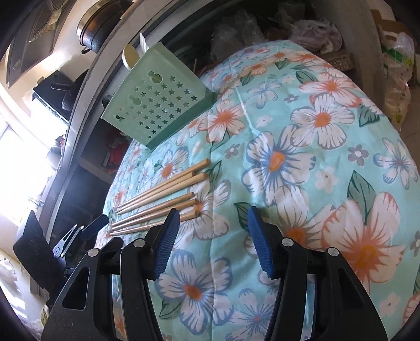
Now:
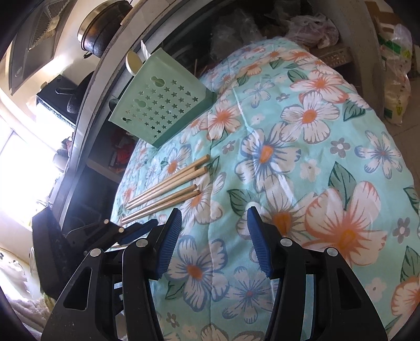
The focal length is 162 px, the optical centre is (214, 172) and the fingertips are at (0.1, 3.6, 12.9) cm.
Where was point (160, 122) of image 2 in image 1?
[155, 121]
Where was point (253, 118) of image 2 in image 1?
[258, 120]
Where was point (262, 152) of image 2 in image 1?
[272, 158]
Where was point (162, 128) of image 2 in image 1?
[156, 128]
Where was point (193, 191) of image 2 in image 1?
[190, 199]
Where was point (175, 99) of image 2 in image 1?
[173, 97]
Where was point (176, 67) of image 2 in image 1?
[175, 63]
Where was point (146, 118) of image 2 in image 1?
[140, 117]
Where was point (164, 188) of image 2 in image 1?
[158, 194]
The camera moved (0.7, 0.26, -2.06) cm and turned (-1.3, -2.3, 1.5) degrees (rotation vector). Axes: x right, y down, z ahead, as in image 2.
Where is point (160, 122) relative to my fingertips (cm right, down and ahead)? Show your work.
Same point in image 1: (155, 121)
Lens distortion: small
Corrected for the turn = (155, 121) rotated by (1.3, 2.3, -1.5) degrees = (161, 119)
Disparity in y = 119 - 122 = -3 px, too small to triangulate
Depth by eye ~ 28.8 cm
Right of the camera ~ -10.5 cm
Down from the camera ~ -9.7 cm
From the fingertips = (right, down, depth) - fingertips = (-10.5, -9.7, 28.8) - (0.1, 3.6, 12.9) = (-10.6, -13.3, 15.9) cm
Would closing now pinch that exact spot? no
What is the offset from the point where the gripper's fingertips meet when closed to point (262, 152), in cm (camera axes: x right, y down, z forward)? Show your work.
Same point in image 1: (272, 158)
Lens distortion: small
Corrected for the turn = (272, 158) rotated by (1.3, 2.3, -1.5) degrees = (279, 152)
Disparity in x = 279 - 262 = 17 px
Pixels from centre = 279 - 214 = 65 px
Depth = (focal length * move right - pixels from centre * move ahead) / disparity = (162 * 0.7 - 65 * (-2.06)) / 17 = (113.4 - (-133.9)) / 17 = 247.3 / 17 = 14.5 cm
Right of the camera ~ 4.5 cm
Down from the camera ~ -1.9 cm
From the fingertips = (right, down, depth) - fingertips = (4.5, -1.9, 14.5) - (0.1, 3.6, 12.9) = (4.4, -5.5, 1.6) cm
Would closing now pinch that exact spot? no
